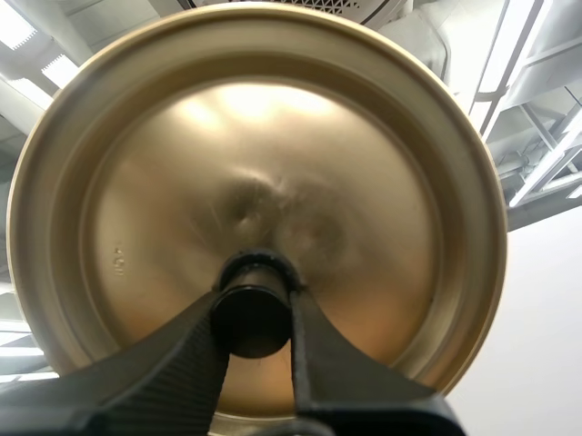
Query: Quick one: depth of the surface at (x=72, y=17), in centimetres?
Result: 198.5 centimetres
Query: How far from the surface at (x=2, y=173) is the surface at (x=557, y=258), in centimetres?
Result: 340.6 centimetres
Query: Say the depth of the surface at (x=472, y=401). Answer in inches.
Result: 16.7 inches
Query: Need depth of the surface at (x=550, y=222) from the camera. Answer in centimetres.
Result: 47.8 centimetres
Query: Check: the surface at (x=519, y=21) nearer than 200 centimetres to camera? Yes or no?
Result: Yes
